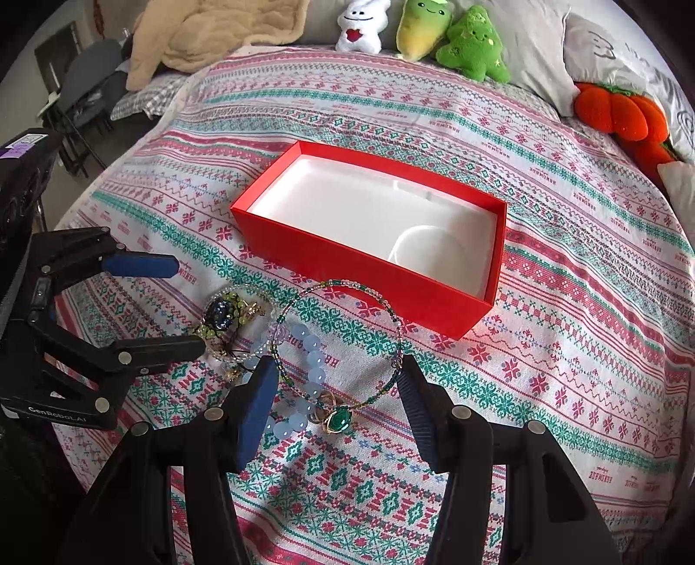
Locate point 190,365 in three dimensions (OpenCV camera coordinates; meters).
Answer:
(-0.116, 0.056, 0.178)

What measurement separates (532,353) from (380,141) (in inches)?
10.08

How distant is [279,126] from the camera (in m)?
0.279

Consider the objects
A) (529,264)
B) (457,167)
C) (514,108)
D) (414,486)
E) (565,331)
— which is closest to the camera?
(414,486)

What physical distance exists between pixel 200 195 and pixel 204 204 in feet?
0.050

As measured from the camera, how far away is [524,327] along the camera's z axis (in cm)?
17.5

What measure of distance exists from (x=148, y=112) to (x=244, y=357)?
97.0 cm

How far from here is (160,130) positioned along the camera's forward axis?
46.7 centimetres

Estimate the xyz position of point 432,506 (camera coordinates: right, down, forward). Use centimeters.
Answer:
(5.9, 13.6, 12.2)

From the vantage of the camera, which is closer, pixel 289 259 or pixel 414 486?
pixel 414 486

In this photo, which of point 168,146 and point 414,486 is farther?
point 168,146

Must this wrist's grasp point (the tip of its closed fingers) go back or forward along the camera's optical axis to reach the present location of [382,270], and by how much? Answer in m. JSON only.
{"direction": "forward", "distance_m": 0.021}

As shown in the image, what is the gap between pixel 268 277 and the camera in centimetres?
20.4

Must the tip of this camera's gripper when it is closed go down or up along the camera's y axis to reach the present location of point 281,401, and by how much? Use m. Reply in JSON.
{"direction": "down", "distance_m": 0.036}

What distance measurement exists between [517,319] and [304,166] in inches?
8.68

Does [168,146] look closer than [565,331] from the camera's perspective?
No

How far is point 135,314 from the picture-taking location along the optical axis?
0.636 feet

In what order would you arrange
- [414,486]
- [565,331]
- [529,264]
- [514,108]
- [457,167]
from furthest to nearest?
[514,108]
[457,167]
[529,264]
[565,331]
[414,486]

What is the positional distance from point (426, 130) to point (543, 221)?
0.177 metres

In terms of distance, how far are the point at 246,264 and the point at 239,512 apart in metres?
0.194

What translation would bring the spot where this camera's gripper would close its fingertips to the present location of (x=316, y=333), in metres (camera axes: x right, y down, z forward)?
(-0.018, -0.009, 0.056)

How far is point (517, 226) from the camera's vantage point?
0.693 ft

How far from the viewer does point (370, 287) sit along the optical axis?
17.2cm

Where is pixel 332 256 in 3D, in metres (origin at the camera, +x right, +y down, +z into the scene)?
(-0.005, -0.023, 0.164)

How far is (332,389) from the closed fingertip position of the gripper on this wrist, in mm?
48

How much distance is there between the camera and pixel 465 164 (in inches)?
9.68

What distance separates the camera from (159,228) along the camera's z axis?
0.740 feet
